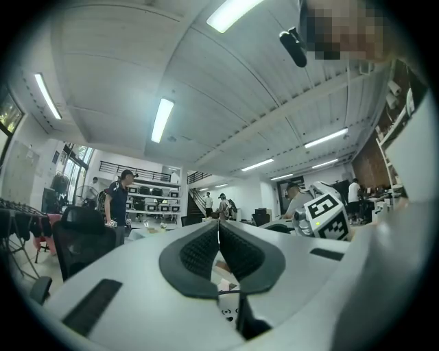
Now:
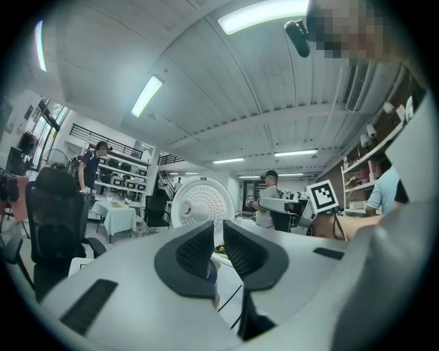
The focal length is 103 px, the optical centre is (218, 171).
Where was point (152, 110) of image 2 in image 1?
[171, 133]
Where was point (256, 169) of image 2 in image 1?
[287, 167]
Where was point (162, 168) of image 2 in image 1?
[192, 186]
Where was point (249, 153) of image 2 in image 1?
[277, 152]
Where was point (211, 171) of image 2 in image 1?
[241, 179]
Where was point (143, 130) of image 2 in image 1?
[166, 154]
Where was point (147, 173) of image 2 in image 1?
[179, 194]
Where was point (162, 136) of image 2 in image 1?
[186, 156]
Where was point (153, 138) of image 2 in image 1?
[178, 159]
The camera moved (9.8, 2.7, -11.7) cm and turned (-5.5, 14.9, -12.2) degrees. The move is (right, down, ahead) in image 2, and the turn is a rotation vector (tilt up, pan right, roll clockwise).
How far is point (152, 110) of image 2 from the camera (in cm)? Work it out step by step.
Same point in image 1: (171, 133)
Lens distortion: too large to triangulate
Depth by eye ≈ 195.5 cm
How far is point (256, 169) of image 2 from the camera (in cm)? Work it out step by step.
Same point in image 1: (287, 167)
Lens distortion: too large to triangulate
Depth by eye ≈ 522.3 cm
